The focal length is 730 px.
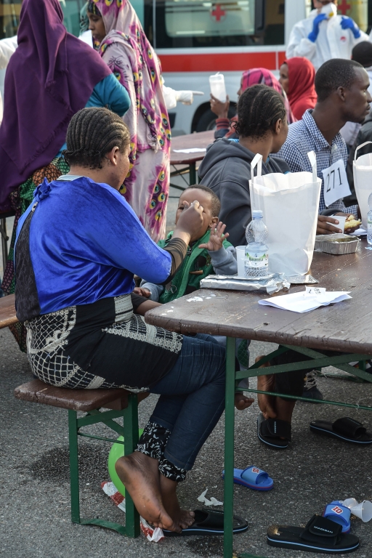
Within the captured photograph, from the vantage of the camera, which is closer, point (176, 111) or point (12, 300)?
point (12, 300)

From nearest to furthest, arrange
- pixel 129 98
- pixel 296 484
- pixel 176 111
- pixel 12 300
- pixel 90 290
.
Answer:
1. pixel 90 290
2. pixel 296 484
3. pixel 12 300
4. pixel 129 98
5. pixel 176 111

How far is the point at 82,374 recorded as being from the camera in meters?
2.29

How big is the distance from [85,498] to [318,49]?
668 cm

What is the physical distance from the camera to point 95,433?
127 inches

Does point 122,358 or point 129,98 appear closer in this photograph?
point 122,358

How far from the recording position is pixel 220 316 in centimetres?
216

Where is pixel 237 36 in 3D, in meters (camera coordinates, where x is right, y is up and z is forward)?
(0.71, 3.34, 10.08)

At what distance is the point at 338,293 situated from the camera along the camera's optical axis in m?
2.34

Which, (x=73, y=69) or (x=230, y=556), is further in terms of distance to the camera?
(x=73, y=69)

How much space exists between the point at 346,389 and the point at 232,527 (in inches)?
61.4

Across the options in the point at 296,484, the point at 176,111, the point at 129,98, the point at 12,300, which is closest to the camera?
the point at 296,484

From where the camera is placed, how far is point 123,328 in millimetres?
2318

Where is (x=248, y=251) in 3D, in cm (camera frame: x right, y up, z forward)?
(20, 9, 241)

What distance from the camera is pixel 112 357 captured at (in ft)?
7.44

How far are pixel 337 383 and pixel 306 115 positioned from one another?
1413 mm

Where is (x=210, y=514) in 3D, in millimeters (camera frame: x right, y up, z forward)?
(83, -803, 2492)

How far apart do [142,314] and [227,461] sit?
2.24 ft

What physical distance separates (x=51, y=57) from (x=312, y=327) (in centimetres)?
218

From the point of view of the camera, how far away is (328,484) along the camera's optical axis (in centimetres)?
280

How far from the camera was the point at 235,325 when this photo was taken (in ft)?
6.79

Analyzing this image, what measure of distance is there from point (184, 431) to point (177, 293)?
25.5 inches

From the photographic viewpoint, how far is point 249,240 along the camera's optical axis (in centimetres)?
261
